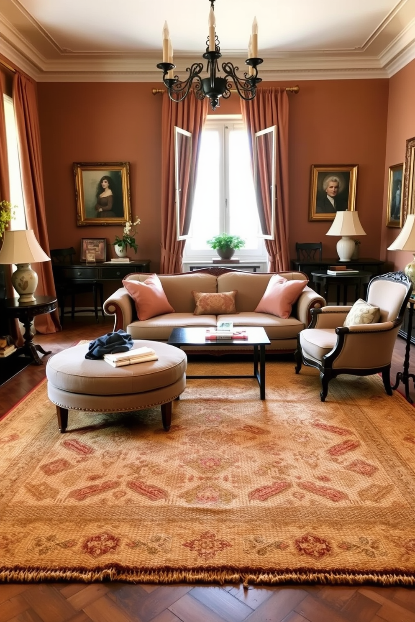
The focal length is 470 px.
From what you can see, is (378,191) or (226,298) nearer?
(226,298)

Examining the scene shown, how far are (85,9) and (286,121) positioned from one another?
272 cm

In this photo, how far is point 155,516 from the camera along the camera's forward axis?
7.21 ft

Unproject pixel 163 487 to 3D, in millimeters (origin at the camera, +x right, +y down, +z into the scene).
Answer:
(-229, 918, 2438)

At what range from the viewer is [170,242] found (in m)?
6.25

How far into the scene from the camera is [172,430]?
3.09m

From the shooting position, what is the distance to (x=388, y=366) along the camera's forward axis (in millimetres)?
3680

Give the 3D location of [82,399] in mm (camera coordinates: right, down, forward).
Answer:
(-776, 549, 2914)

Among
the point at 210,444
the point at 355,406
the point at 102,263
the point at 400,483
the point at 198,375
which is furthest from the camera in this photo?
the point at 102,263

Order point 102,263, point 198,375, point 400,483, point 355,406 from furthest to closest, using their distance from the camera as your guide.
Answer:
point 102,263, point 198,375, point 355,406, point 400,483

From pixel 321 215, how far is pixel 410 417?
12.3ft

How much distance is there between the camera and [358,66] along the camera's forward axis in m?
5.95

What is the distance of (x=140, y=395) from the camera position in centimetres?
293

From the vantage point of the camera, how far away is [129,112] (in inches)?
243

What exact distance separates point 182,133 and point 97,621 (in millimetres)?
5431

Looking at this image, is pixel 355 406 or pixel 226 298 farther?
pixel 226 298

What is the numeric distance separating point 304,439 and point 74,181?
4859 millimetres

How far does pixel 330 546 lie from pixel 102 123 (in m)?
5.80

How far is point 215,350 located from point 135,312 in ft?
3.04

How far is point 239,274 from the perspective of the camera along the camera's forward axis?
5066 mm

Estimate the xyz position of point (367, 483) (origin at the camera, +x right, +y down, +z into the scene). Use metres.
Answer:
(0.83, 0.90, 2.45)

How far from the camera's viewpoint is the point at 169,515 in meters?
2.21

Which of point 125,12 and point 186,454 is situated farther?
point 125,12
